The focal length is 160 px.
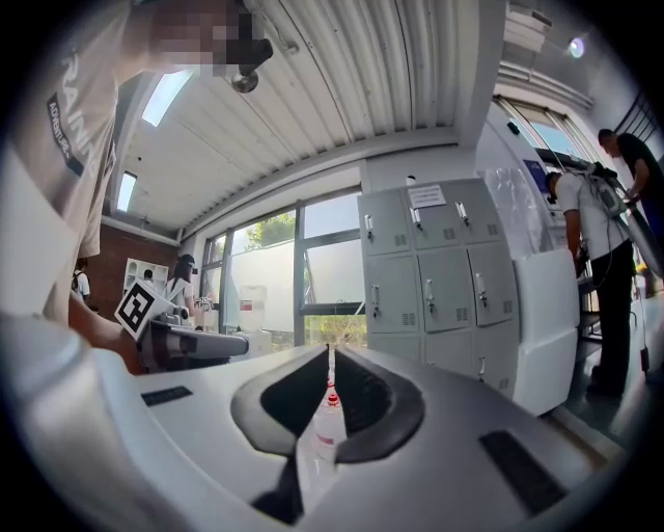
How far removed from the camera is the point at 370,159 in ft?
5.27

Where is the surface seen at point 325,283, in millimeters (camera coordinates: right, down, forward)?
(-104, 199, 1877)

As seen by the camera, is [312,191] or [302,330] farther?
[312,191]

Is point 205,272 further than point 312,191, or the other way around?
point 205,272

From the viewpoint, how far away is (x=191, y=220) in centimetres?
268.0

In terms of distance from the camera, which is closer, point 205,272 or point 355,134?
point 355,134

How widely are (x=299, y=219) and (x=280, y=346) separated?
1731mm

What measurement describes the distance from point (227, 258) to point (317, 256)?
185.6cm

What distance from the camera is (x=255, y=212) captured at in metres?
2.33

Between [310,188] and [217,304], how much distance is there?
8.431ft

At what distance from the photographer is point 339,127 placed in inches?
54.88

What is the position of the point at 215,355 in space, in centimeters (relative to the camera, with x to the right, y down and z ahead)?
(-15.3, 11.5, 15.7)

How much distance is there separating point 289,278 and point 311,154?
5.406 ft

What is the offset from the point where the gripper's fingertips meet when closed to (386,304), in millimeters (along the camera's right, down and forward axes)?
(299, 160, 726)

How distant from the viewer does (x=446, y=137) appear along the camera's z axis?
48.20 inches

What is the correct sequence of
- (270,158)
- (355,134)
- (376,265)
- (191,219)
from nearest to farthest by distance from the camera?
(376,265), (355,134), (270,158), (191,219)

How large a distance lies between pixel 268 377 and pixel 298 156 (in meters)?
2.28

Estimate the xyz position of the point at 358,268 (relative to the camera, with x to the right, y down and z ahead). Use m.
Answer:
(0.280, 0.022, 1.762)

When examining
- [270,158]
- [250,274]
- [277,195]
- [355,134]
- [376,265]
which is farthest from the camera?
[250,274]

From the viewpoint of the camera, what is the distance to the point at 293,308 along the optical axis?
1789 millimetres

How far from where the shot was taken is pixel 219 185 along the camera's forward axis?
77.03 inches

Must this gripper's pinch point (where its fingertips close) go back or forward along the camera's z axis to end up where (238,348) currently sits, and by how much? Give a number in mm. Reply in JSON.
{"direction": "forward", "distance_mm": 74}

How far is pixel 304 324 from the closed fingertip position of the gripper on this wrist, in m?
1.85

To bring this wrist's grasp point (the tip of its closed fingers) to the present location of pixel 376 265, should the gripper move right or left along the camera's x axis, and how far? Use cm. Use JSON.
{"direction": "right", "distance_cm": 25.4}

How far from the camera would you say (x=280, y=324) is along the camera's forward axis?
1.95m

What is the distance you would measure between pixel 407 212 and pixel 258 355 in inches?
66.70

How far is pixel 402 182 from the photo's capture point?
1428 mm
